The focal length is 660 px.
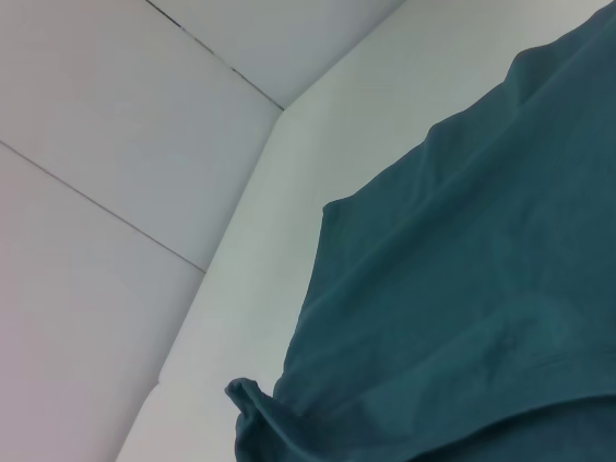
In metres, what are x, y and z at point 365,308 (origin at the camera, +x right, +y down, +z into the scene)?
(0.049, 0.067, 0.567)

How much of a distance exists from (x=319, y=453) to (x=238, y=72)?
869mm

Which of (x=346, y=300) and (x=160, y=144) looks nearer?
(x=346, y=300)

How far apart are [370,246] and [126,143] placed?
1.883 ft

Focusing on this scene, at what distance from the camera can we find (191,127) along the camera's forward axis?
3.729ft

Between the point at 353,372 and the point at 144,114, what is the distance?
708 millimetres

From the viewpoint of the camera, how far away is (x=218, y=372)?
30.18 inches

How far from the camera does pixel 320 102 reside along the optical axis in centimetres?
108.1

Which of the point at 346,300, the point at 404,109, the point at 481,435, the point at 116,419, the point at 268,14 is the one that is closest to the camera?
the point at 481,435

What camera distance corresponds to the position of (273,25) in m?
1.107

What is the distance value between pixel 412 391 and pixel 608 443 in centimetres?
15.9

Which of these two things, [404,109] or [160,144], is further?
[160,144]

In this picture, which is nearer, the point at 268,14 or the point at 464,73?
the point at 464,73

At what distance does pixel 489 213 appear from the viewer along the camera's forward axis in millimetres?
496

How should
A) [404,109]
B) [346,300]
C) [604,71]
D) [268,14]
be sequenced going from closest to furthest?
[604,71] → [346,300] → [404,109] → [268,14]

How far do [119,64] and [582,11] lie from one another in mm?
755

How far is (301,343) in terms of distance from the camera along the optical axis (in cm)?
61.4

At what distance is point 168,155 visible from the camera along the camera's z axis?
109.4 centimetres

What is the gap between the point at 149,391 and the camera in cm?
94.2

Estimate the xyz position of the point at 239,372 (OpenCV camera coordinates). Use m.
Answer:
(-0.073, 0.152, 0.714)

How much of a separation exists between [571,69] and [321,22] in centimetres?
63.1

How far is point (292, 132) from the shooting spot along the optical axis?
112.0 cm

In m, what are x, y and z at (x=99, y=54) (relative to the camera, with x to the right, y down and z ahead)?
(-0.328, -0.280, 1.066)
